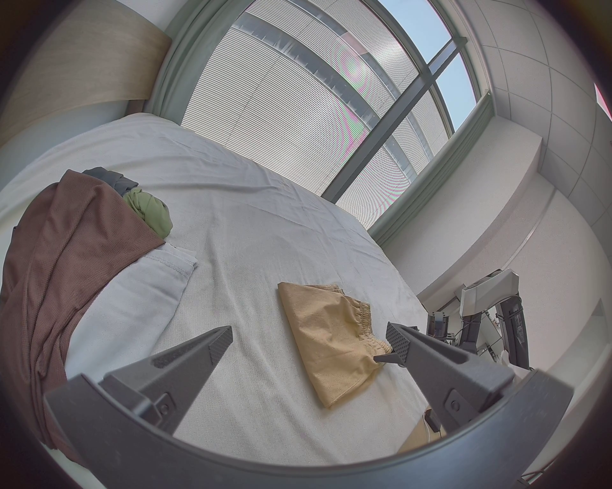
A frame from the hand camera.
Let me know the depth of the spot at pixel (380, 191). I need it in inches. Just the number.
63.6
the depth at the spot at pixel (411, 138) (inches)? Just the number.
49.7
which is nearer, the spot at pixel (222, 244) or the spot at pixel (215, 336)
spot at pixel (215, 336)
nearer the camera? the spot at pixel (220, 123) or the spot at pixel (368, 205)
spot at pixel (220, 123)
I need to know: is the spot at pixel (346, 130) over 20 inches from the camera? (yes/no)
Yes
What is the distance between the spot at pixel (346, 130) and the spot at pixel (368, 205), measured point to point (inches)? Just the number.
31.6
How far is the spot at pixel (220, 123) located from the spot at pixel (222, 244) (inches)? Just the number.
40.8
